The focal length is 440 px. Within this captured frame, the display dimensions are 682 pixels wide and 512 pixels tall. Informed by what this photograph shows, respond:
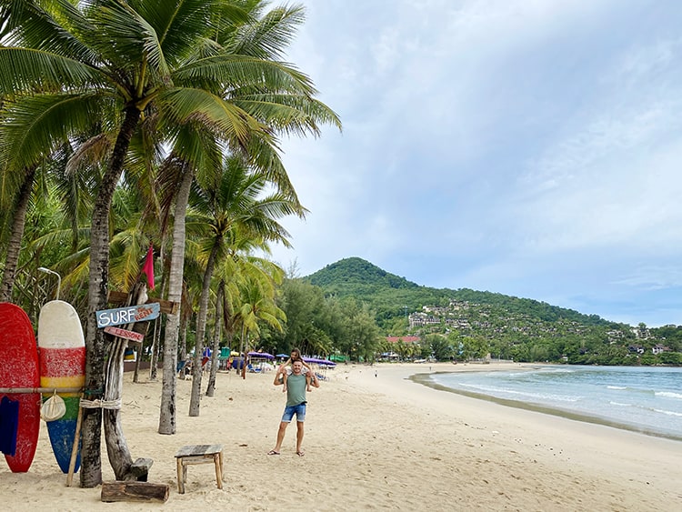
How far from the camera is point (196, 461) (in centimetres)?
482

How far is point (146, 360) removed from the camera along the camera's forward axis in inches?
1292

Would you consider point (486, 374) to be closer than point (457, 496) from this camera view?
No

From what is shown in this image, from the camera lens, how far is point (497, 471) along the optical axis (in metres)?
6.77

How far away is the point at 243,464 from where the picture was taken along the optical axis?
6238 millimetres

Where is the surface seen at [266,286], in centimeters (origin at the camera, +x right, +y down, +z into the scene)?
(-324, 131, 1939)

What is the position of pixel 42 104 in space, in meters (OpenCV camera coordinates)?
(-3.84, -1.95, 5.70)

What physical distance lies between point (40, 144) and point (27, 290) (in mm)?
17570

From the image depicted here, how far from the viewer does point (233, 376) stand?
2612 centimetres

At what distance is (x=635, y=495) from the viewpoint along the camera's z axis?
6438mm

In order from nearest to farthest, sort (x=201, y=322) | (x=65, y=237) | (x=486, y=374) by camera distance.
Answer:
(x=201, y=322), (x=65, y=237), (x=486, y=374)

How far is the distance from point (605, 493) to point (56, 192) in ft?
47.6

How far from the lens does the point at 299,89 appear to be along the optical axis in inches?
253

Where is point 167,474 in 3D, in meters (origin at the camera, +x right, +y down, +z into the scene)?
(-2.15, 2.70, 5.50)

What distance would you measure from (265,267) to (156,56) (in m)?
14.8

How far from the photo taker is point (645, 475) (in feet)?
27.0

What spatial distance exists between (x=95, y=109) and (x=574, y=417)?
63.0 feet

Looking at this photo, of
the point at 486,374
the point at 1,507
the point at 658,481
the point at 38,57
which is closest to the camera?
the point at 1,507

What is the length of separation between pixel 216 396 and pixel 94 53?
12.0 meters

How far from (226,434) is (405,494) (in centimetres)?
448

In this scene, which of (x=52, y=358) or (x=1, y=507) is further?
(x=52, y=358)

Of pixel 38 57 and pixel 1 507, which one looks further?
pixel 38 57

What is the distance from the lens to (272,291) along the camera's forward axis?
18562mm
